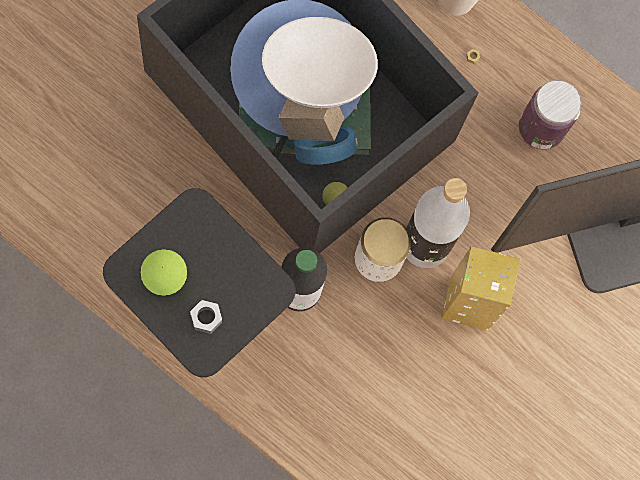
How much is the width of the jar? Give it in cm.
~7 centimeters

